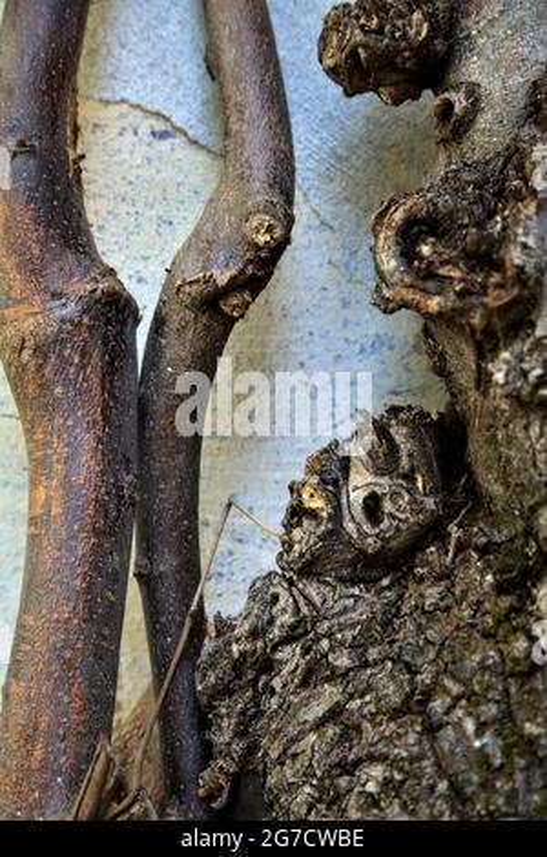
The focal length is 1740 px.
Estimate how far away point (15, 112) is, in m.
0.649
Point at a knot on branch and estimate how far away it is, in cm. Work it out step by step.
Location: (367, 498)
Edge pixels: (294, 573), (443, 420)
Size in the image = sqrt((443 - 294)**2 + (573 - 420)**2) = 214 px
True size ~ 7.5 cm
Depth = focal length * true size / size in the image = 1740 * 7.5 / 214 = 61.0 cm
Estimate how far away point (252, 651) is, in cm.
61.5
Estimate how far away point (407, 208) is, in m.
0.585
